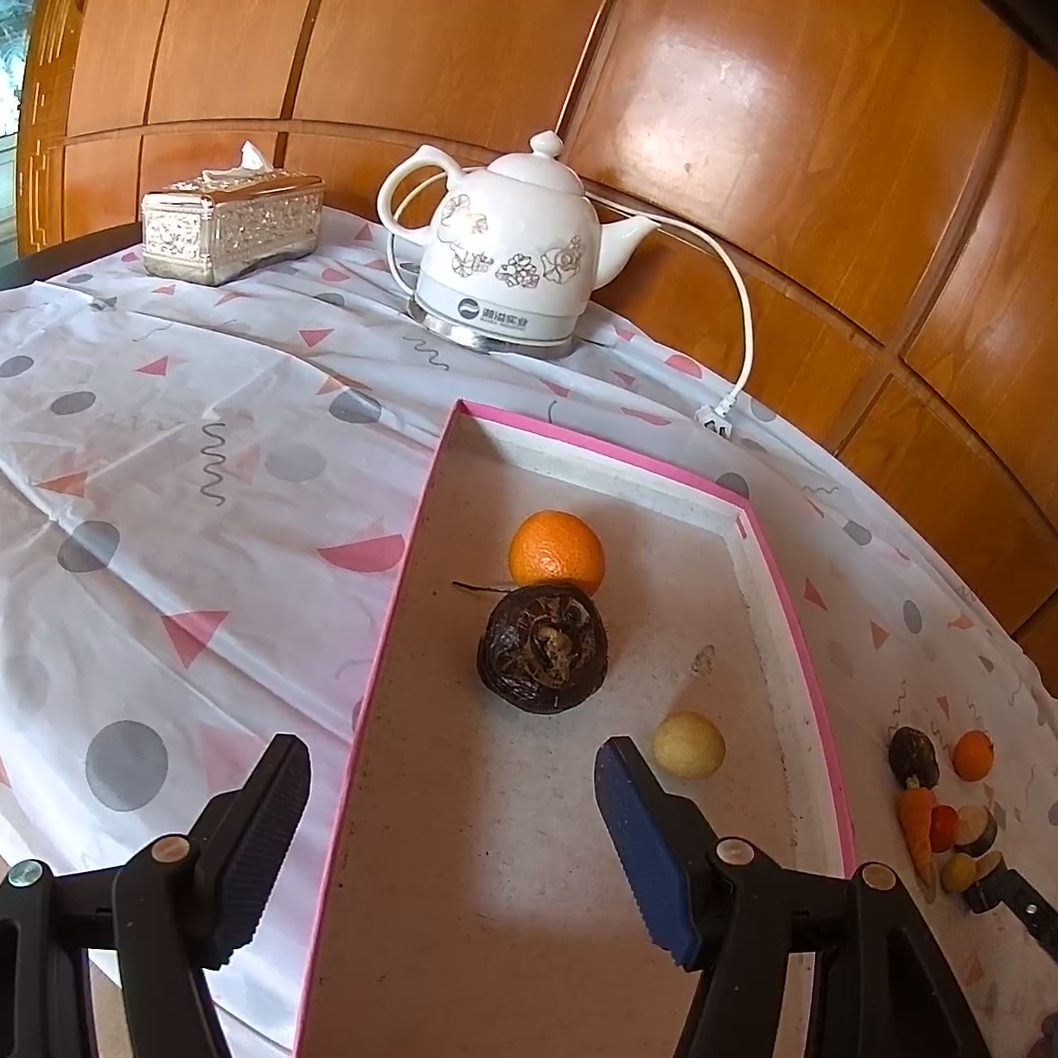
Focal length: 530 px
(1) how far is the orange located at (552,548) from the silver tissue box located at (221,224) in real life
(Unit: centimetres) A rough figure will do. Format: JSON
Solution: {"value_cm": 43}
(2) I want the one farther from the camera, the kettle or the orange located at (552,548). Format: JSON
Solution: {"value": "kettle"}
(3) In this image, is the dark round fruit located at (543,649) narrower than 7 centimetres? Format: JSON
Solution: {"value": true}
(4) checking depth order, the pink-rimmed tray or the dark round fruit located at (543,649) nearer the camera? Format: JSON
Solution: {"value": "pink-rimmed tray"}
